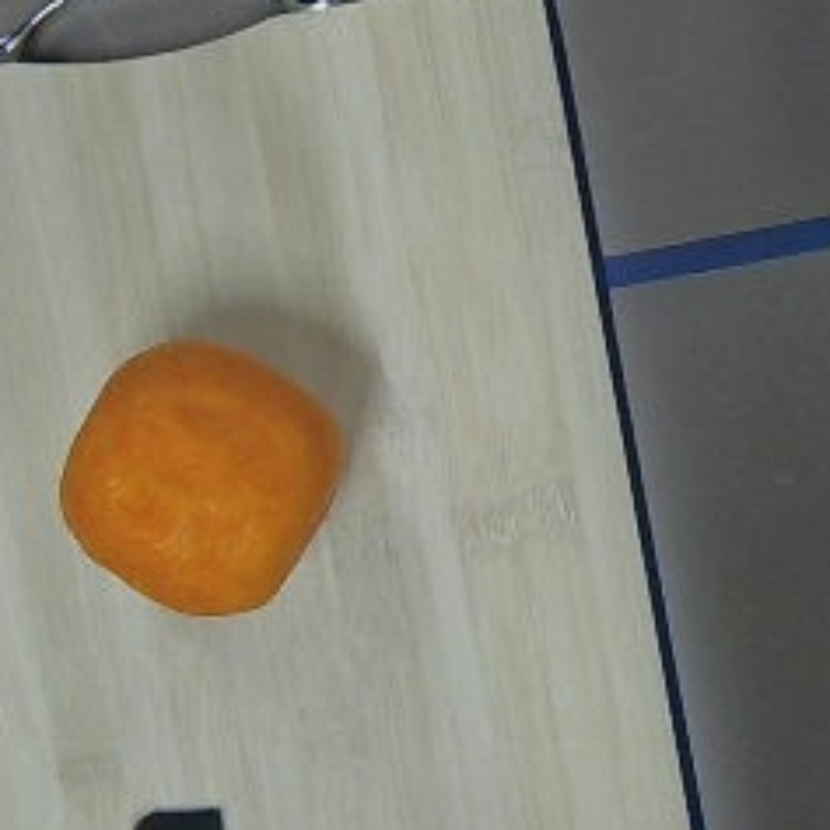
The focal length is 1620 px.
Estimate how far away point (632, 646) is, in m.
0.505
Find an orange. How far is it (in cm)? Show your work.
Location: (204, 460)
Endpoints: (136, 590), (262, 363)
Apparent size = √((262 - 136)² + (590 - 363)²) = 260 px
Real size ≈ 6.9 cm
Depth = focal length · real size / apparent size = 1620 · 6.9 / 260 = 43.0 cm
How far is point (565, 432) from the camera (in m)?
0.500
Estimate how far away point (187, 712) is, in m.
0.504
